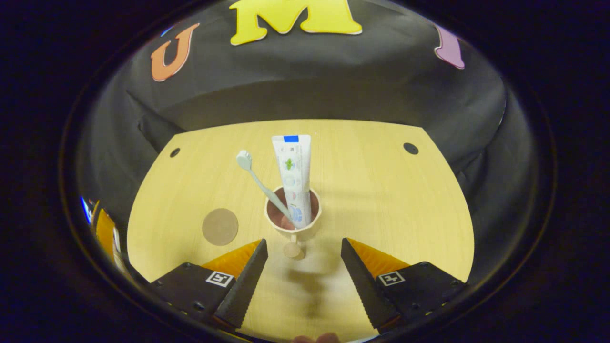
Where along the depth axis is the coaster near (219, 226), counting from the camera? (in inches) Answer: 10.8
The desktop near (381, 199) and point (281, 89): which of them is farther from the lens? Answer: point (281, 89)
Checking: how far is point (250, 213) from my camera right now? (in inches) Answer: 11.6
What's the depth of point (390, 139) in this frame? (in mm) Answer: 422
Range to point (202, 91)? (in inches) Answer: 13.3
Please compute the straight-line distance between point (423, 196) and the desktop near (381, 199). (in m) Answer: 0.126
